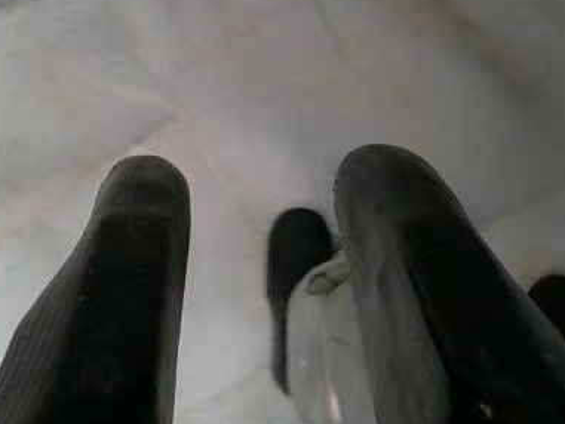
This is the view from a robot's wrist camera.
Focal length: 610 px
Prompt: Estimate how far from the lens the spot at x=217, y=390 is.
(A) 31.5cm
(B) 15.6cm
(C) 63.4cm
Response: C

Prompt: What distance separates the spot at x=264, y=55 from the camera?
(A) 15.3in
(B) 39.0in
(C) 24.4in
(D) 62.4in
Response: C

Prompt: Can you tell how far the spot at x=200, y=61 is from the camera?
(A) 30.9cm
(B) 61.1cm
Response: B

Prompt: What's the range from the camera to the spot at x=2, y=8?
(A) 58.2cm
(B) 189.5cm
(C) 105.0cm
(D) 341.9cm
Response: A

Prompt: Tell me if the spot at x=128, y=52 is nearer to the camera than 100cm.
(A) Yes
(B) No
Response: A

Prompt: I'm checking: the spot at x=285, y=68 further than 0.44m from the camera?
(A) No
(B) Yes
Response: B

